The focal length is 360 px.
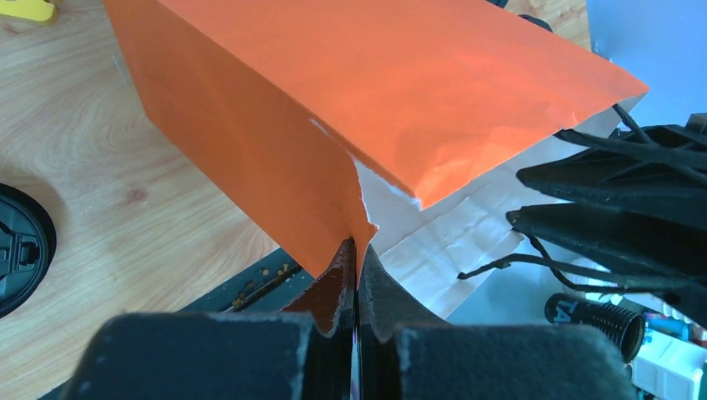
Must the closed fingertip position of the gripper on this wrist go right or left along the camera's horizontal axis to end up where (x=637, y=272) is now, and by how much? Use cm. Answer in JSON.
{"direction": "right", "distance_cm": 13.8}

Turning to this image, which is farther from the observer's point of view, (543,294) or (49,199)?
(543,294)

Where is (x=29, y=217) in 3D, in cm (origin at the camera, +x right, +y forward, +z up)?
(-22.8, 24.6, -0.9)

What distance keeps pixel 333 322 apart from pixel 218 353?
0.128ft

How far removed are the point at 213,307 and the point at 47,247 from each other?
16.3 centimetres

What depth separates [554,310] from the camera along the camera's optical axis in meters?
0.688

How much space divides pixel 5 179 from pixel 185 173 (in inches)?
4.85

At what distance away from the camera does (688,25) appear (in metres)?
0.581

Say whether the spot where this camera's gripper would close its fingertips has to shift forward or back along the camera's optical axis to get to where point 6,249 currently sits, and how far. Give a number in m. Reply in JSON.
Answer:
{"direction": "forward", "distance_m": 0.089}

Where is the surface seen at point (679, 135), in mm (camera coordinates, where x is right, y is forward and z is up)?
(158, 177, 34)

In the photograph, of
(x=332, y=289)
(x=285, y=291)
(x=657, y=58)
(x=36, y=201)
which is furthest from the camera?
(x=657, y=58)

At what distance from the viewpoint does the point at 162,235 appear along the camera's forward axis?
1.083 feet

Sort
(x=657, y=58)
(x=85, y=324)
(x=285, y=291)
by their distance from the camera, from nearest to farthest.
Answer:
(x=85, y=324) < (x=285, y=291) < (x=657, y=58)

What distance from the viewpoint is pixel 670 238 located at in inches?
7.08

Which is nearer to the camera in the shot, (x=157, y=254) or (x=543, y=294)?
(x=157, y=254)

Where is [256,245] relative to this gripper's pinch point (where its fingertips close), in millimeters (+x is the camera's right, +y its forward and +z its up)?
(-108, 230, -27)

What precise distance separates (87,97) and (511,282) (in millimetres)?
639

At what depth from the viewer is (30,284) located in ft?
0.809

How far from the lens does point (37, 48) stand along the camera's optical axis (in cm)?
26.6

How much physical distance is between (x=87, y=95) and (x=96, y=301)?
0.174m

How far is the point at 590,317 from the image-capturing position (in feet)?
2.085

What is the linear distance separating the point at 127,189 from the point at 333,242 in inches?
9.99

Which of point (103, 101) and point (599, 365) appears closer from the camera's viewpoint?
point (599, 365)

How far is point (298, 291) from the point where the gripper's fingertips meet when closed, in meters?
0.283

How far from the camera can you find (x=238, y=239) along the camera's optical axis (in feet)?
1.204

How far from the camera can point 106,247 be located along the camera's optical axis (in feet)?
1.009

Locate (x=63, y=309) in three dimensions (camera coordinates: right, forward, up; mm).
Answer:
(-248, 298, -89)
